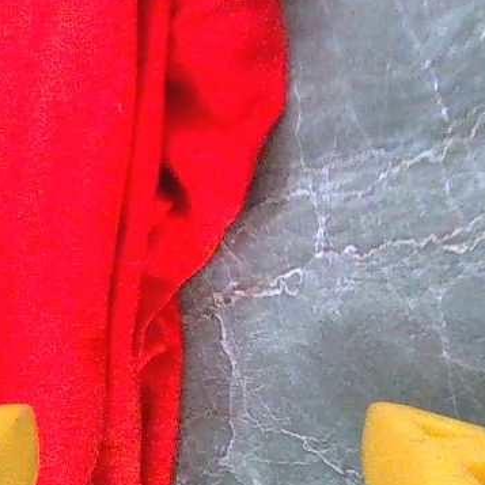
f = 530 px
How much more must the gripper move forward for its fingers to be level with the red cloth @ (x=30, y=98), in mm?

77 mm in the pointing direction.

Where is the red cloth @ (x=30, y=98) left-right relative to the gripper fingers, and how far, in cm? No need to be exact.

About 5 cm to the left, I think.

